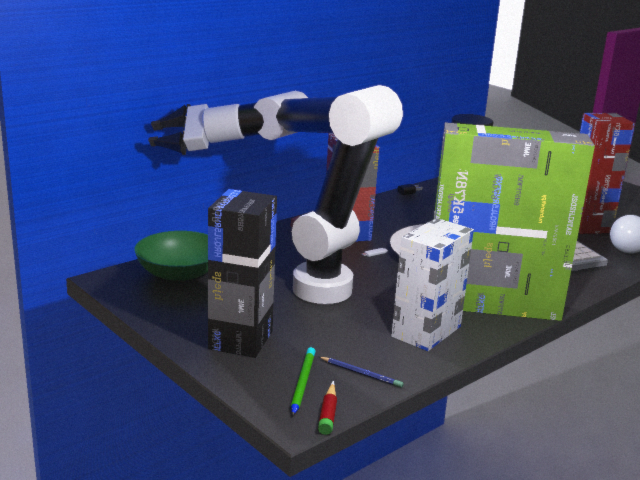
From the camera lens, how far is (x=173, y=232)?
1.360 meters

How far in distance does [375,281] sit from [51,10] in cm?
64.6

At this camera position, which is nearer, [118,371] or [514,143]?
[514,143]

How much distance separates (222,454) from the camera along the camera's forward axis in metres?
1.878

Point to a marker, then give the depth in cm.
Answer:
(328, 411), 97.2 cm

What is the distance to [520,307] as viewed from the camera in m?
1.236

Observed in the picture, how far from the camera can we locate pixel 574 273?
4.567 ft

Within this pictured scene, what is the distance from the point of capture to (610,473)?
230.2 centimetres

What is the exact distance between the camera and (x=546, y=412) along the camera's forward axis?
2.551 metres

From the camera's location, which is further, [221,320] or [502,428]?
[502,428]

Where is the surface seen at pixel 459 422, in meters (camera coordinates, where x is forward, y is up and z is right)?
(2.481, -0.534, 0.408)

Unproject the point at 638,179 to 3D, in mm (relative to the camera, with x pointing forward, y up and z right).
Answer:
(4643, 332, 1745)

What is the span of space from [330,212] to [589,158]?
0.359m

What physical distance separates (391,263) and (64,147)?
1.854 feet

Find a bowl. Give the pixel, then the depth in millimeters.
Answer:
(174,254), 1355 millimeters

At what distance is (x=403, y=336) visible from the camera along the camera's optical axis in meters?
1.156

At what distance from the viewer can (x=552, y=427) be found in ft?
8.144

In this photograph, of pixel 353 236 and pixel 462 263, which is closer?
pixel 462 263

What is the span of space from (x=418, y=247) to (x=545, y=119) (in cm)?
489.9
